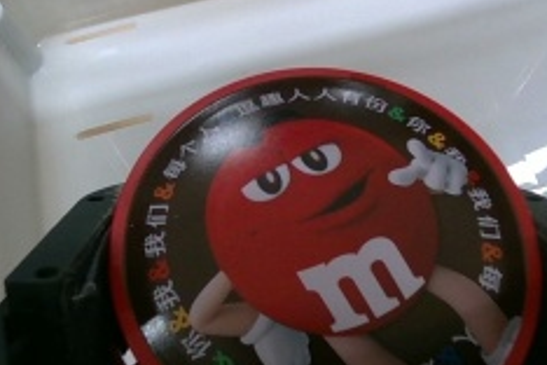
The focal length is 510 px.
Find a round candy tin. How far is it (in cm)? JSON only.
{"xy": [326, 279], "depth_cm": 7.5}
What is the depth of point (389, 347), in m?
0.07
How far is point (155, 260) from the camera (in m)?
0.08
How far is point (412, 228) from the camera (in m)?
0.08
